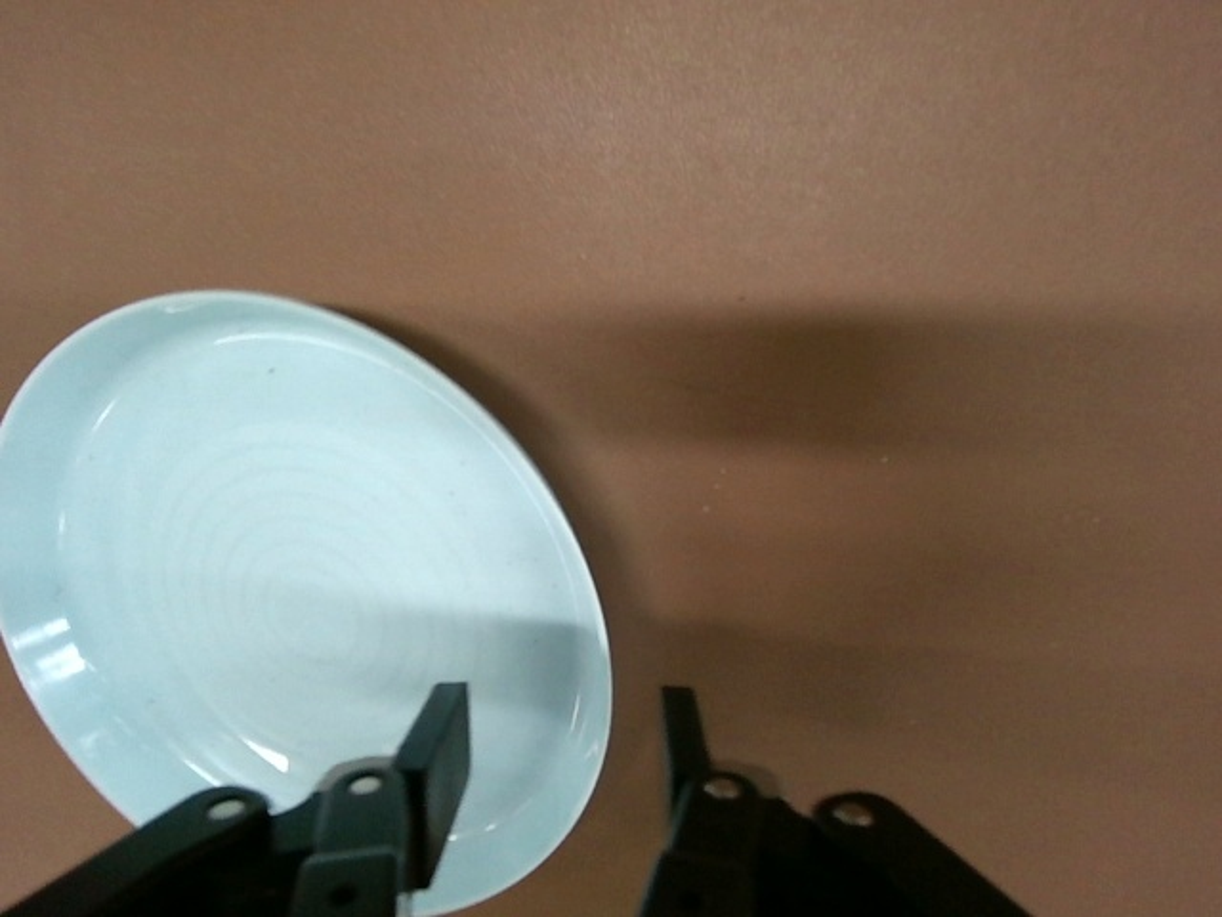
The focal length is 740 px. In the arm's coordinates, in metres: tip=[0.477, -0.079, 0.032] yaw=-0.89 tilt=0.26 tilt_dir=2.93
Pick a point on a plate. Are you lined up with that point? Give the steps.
Plate: pixel (273, 530)
Spot straight below the gripper: (592, 669)
Gap right in the picture: about -0.092 m
Gap up in the picture: about 0.029 m
Picture right, in the arm's axes = (cos(yaw), sin(yaw)) = (cos(-0.89), sin(-0.89)) = (0.629, -0.777)
Picture up, in the arm's axes = (-sin(yaw), cos(yaw)) = (0.777, 0.629)
Move = gap right * picture right + gap up * picture up = -0.092 * (0.629, -0.777) + 0.029 * (0.777, 0.629) = (-0.035, 0.090) m
Goal = tip + move = (0.477, -0.079) + (-0.035, 0.090) = (0.442, 0.011) m
Distance to move = sqrt((-0.035)^2 + 0.090^2) = 0.097 m
Lined up (within 0.02 m)? 0.097 >= 0.02, so no
